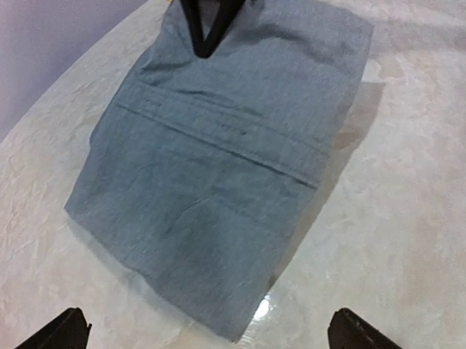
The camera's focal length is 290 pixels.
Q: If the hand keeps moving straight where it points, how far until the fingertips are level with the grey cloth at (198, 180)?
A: 140 millimeters or so.
